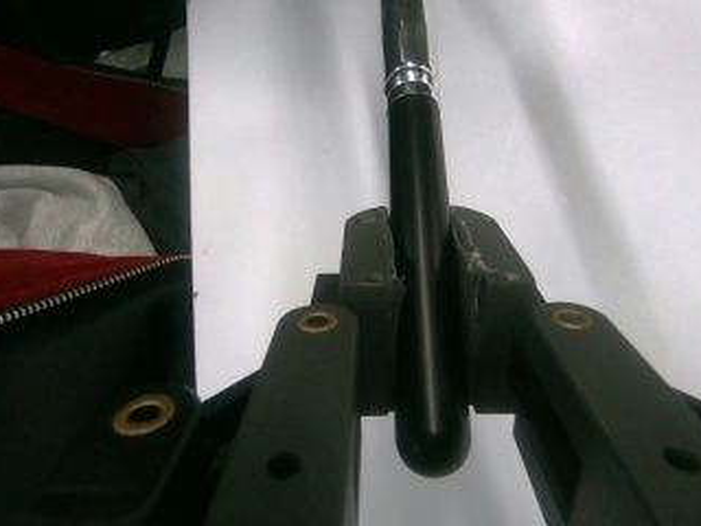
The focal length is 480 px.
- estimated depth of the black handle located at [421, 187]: 3.3 inches.
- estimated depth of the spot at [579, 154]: 6.5 inches.
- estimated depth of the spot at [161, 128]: 13.9 inches.
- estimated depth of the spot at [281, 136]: 8.7 inches.
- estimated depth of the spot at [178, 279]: 9.2 inches.
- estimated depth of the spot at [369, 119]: 8.2 inches.
